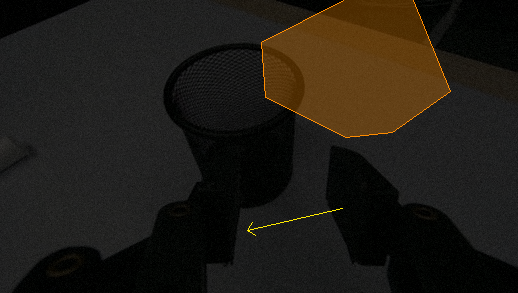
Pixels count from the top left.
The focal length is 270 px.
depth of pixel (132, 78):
340 mm
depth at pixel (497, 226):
208 mm
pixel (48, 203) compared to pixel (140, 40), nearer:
pixel (48, 203)
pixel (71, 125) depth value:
293 mm
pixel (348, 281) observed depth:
189 mm
